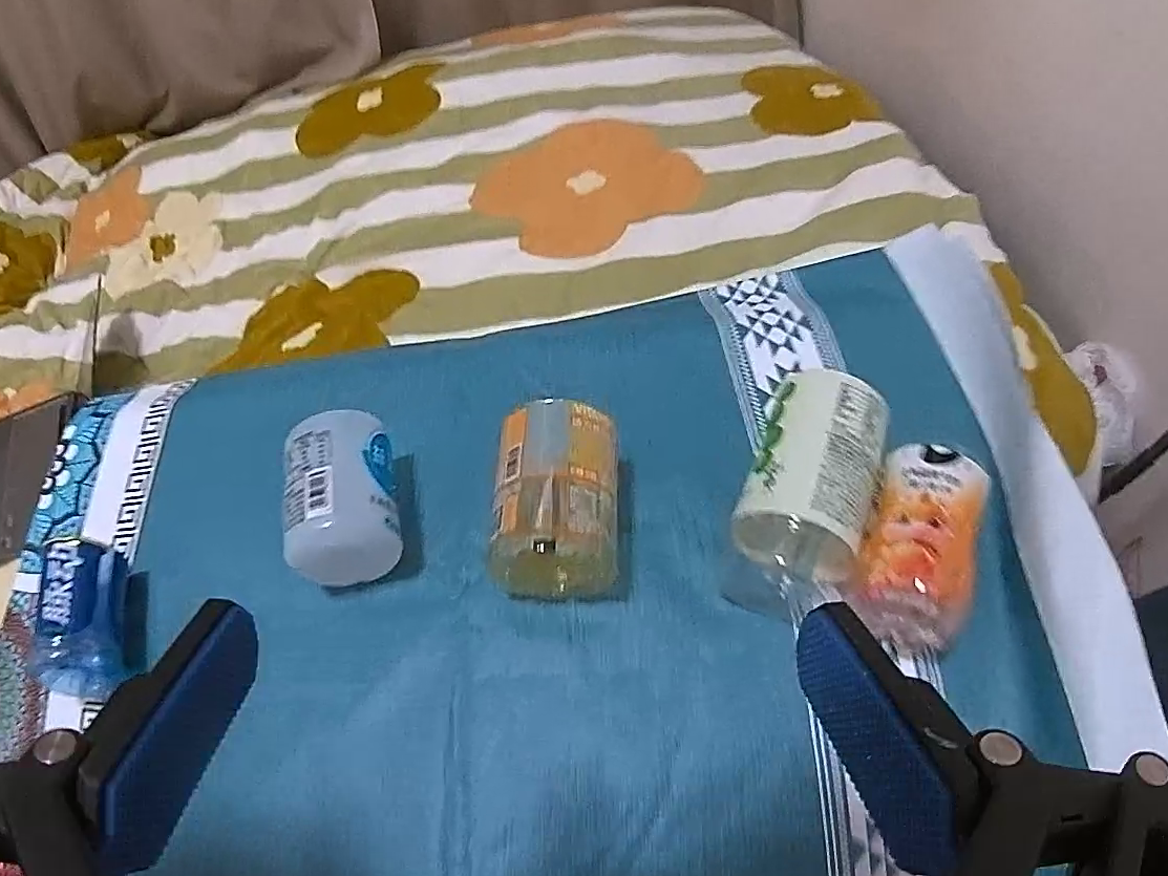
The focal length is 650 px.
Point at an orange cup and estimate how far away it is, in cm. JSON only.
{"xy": [553, 513], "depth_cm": 27.8}
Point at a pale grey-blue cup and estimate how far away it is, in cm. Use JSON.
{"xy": [340, 498], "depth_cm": 30.1}
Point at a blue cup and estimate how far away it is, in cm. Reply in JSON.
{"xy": [72, 612], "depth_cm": 29.2}
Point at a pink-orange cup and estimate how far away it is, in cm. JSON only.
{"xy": [922, 530], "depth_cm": 23.8}
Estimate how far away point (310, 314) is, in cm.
75.6
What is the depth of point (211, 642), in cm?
9.2
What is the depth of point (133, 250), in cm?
95.2
